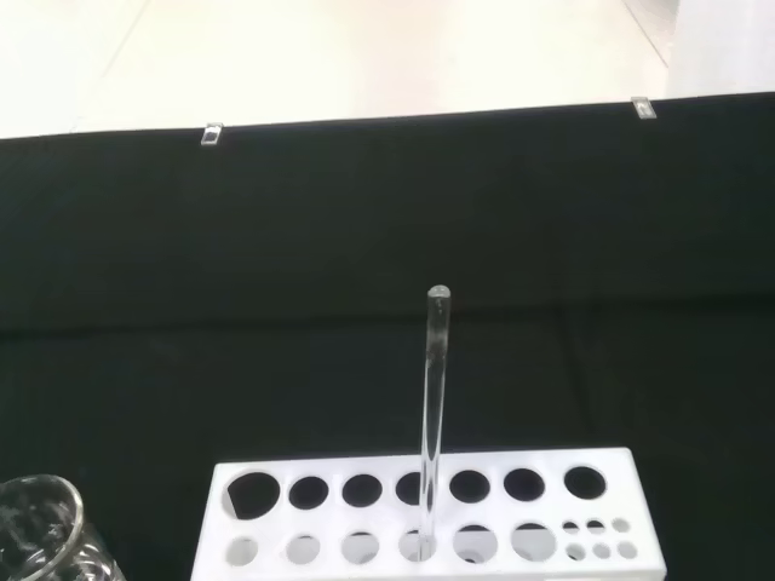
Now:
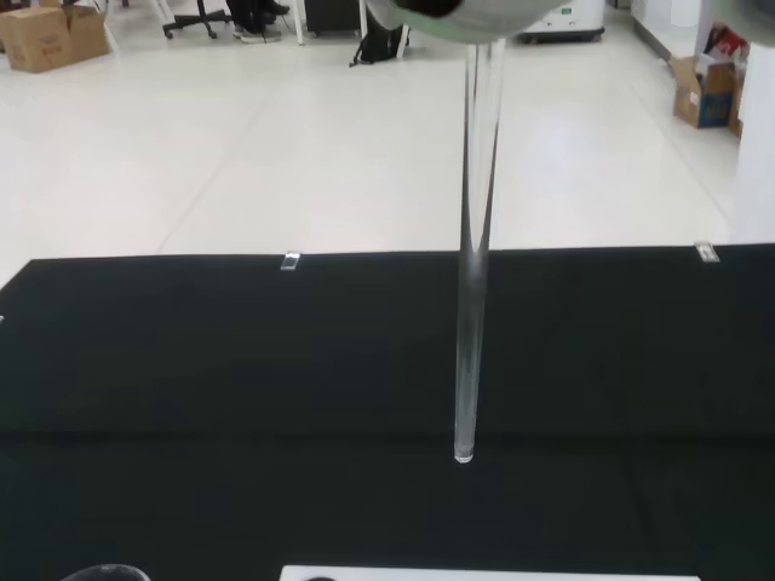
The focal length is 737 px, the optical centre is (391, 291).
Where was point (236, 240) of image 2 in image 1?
[157, 108]
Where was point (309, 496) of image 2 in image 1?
[246, 387]
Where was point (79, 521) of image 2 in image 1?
[5, 427]
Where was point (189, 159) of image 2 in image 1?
[97, 18]
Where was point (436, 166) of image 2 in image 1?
[367, 18]
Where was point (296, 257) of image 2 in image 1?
[216, 131]
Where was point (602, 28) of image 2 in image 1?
out of view
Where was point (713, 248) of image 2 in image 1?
[651, 104]
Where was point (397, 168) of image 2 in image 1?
[326, 22]
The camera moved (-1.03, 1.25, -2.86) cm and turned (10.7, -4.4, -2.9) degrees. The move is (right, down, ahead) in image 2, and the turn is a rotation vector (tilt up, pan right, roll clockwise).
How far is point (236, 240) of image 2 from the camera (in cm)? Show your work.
Match in image 1: (157, 108)
Lens distortion: small
Corrected for the turn = (157, 108) rotated by (-10.7, 4.4, 2.9) degrees = (229, 242)
Disparity in x = 229 - 236 = -7 px, too small to triangulate
Depth ~ 250.7 cm
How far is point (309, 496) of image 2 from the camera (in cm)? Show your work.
Match in image 1: (246, 387)
Lens distortion: small
Corrected for the turn = (246, 387) rotated by (-10.7, 4.4, 2.9) degrees = (291, 524)
Disparity in y = 524 - 496 = 28 px
Pixels from centre = 524 - 291 = 233 px
Depth = (focal length * move down - pixels from centre * move ahead) / disparity = (737 * 1.25 - 233 * (-2.86)) / 28 = (921.25 - (-666.38)) / 28 = 1587.63 / 28 = 56.7 cm
